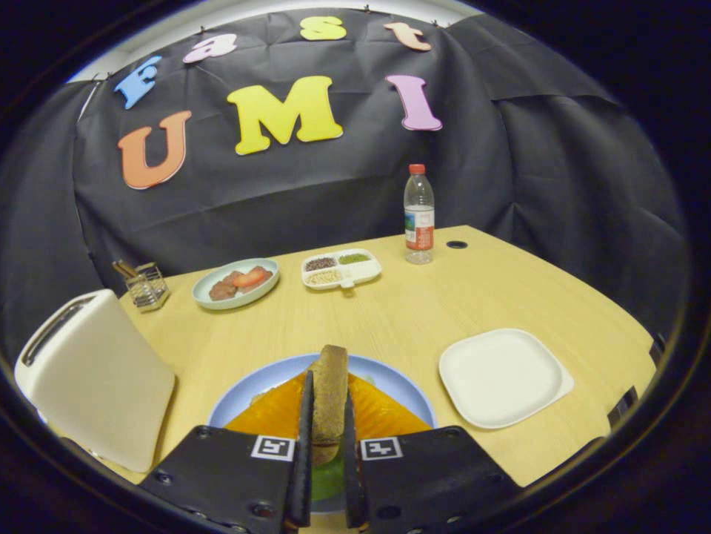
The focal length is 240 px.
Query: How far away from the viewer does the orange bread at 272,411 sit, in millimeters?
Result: Depth: 85 millimeters.
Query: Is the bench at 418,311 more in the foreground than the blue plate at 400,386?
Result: nope
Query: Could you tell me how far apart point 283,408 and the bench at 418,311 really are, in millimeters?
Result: About 294 millimeters.
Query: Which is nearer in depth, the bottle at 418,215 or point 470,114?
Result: It looks like the bottle at 418,215 is nearer.
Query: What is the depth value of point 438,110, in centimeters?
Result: The camera is 67.7 centimeters from point 438,110.
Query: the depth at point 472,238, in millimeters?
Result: 631 millimeters from the camera.
